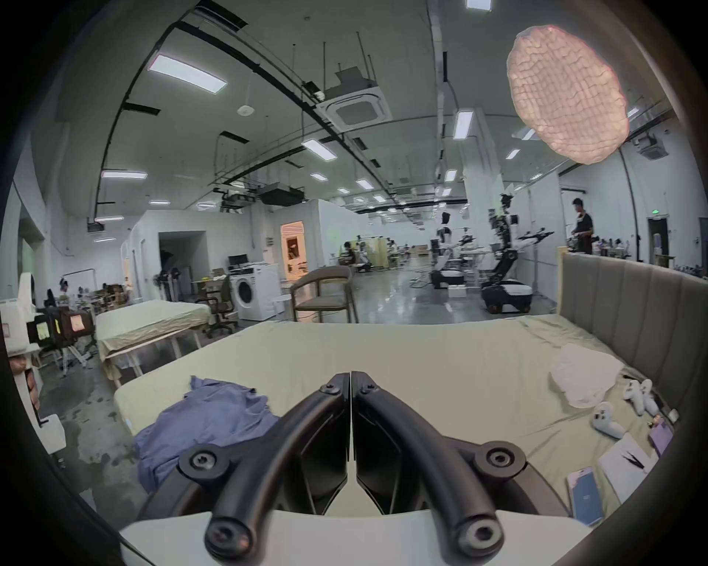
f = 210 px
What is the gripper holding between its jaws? The gripper's jaws are closed and it isn't holding anything.
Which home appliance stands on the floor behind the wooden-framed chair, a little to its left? A white front-loading washing machine stands there.
Depth reading at the spot at pixel (248, 112) in metres? 2.25 meters
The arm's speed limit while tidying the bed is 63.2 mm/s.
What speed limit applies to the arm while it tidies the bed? The arm's speed limit is 63.2 mm/s.
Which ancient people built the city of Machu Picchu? The Inca
Okay, how far behind the shirt @ (206, 417) does the spot at pixel (423, 309) sit in metres? 2.50 meters
When you look at this photo, can you tell me which of the two, the spot at pixel (345, 306) or the spot at pixel (279, 230), is positioned farther away from the camera that took it? the spot at pixel (279, 230)
Tell me the distance from the camera to the spot at pixel (254, 208). Report lengths in metres. 7.74 meters
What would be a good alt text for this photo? A wrist-camera view of a black gripper over a bed with a pale yellow-green sheet in a large robotics workspace.
